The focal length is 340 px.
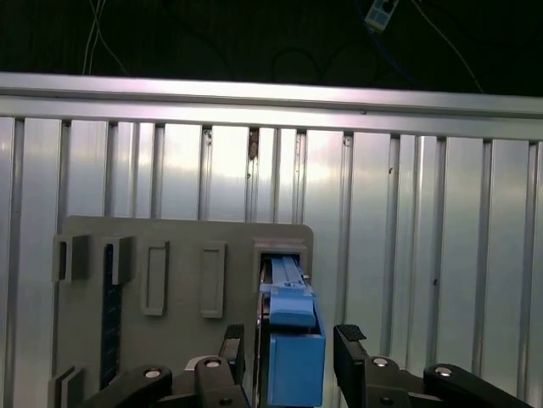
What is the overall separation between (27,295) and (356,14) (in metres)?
1.207

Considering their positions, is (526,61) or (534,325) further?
(526,61)

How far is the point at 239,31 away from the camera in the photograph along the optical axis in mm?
1118

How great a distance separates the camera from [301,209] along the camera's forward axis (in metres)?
0.288

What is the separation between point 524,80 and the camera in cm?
113.2

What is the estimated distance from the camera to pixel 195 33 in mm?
1119

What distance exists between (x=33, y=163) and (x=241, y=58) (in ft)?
3.145

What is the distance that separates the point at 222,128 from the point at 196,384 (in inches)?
8.55

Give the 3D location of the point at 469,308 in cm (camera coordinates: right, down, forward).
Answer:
(17.2, 8.7, 28.7)

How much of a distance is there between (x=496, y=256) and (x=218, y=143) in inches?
10.18

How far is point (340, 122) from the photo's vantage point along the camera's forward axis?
0.286 metres

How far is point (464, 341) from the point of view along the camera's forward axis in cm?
28.7

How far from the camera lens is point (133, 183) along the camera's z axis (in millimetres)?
286

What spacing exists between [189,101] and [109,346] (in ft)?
0.681

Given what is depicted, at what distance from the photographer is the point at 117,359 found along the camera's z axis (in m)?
0.272

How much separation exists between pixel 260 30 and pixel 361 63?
0.355m

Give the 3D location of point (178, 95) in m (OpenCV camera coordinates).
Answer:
(-0.076, -0.094, 0.283)

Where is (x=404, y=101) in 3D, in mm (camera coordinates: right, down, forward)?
(114, -90, 283)

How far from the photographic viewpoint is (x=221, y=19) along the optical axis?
1.118 m

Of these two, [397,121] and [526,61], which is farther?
[526,61]

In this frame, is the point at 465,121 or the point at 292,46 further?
the point at 292,46
